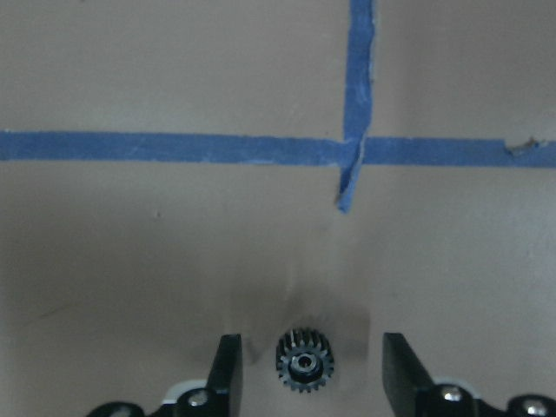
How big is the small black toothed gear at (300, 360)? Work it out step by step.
Physical span ~ 2.2 cm
Endpoints: (275, 360), (333, 360)
Span in pixels = 333 - 275 = 58 px
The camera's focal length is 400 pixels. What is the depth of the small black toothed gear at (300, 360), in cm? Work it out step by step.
Distance from the camera = focal length * physical span / span in pixels = 400 * 2.2 / 58 = 15.2 cm
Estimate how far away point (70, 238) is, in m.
0.15
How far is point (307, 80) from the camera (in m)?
0.14
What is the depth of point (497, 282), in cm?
15.7
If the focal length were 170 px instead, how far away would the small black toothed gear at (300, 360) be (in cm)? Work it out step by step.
Distance from the camera = focal length * physical span / span in pixels = 170 * 2.2 / 58 = 6.4 cm
